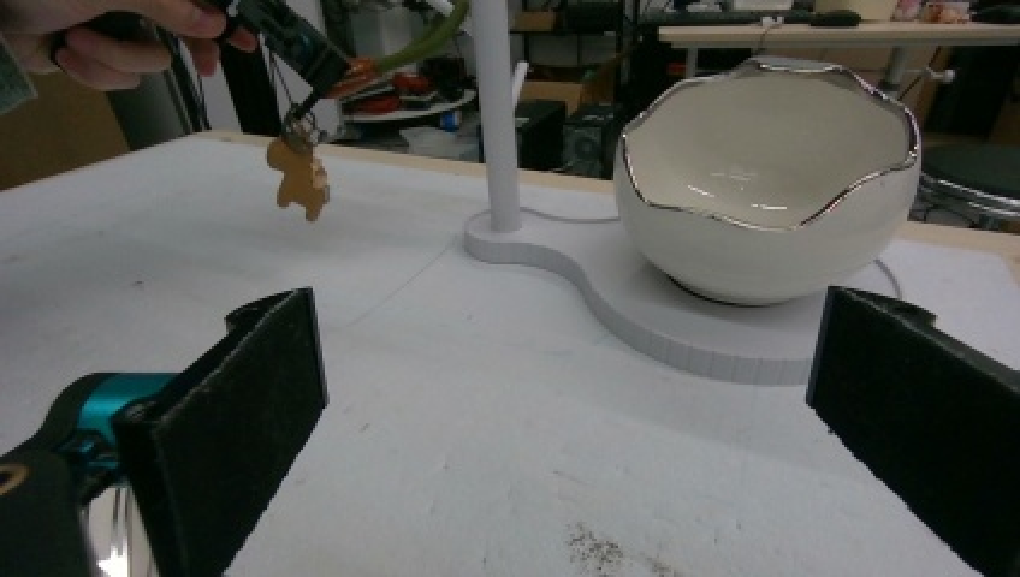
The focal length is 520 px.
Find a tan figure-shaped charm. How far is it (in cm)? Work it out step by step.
Position in the image: (292, 159)
Endpoints: (292, 147), (309, 219)
Size in the image = √((309 - 292)² + (219 - 147)²) = 74 px
Actual size ≈ 4.4 cm
Depth = focal length · actual size / size in the image = 520 · 4.4 / 74 = 30.9 cm
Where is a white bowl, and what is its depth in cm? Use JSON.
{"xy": [766, 174], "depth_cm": 30.5}
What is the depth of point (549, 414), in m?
0.23
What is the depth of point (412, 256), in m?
0.35
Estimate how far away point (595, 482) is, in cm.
19.7
